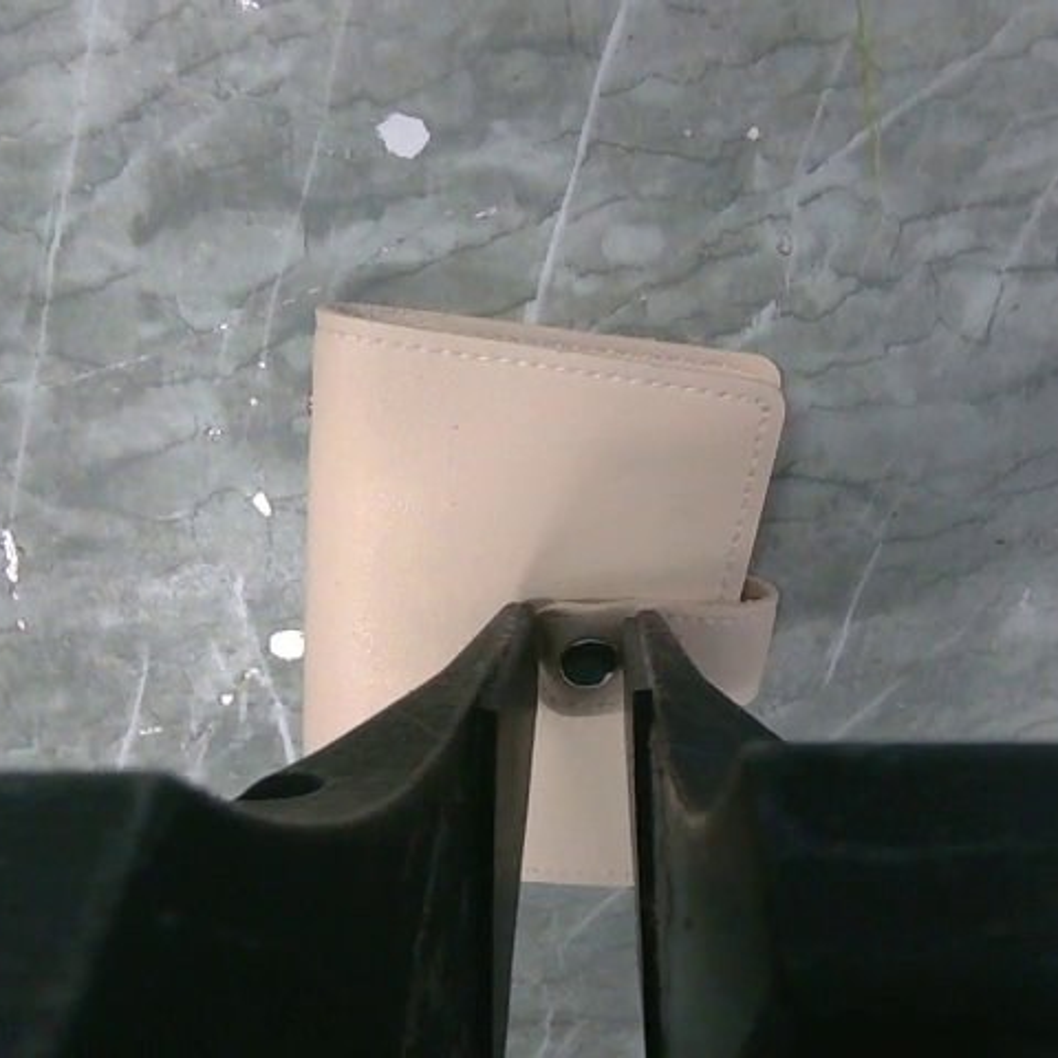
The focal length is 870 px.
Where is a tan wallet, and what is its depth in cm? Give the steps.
Position in the image: (578, 474)
Edge pixels: (308, 587), (774, 608)
Apparent size = √((774 − 308)² + (608 − 587)²) = 466 px
Physical size ≈ 8.3 cm
Distance from the camera = focal length × physical size / apparent size = 870 × 8.3 / 466 = 15.5 cm
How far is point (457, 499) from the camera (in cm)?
14.5
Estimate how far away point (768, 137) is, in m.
0.138
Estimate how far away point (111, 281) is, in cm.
14.2
